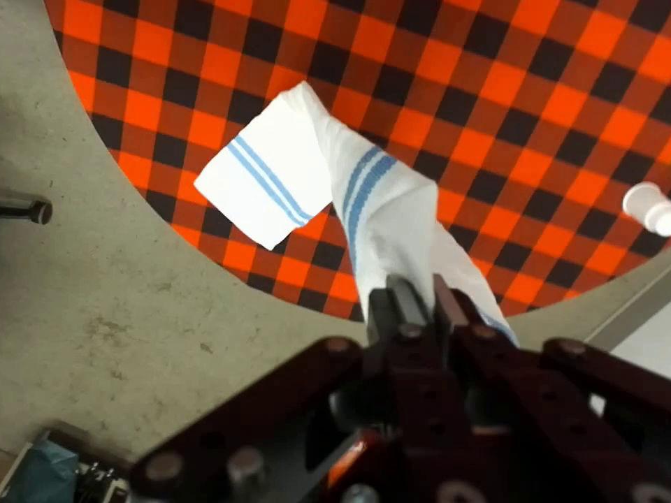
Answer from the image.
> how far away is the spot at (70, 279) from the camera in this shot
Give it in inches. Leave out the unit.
65.7
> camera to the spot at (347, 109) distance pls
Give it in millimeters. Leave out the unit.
623
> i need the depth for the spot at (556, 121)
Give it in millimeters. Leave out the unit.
633
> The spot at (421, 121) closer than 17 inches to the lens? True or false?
False.
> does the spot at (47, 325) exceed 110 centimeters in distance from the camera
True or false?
True.
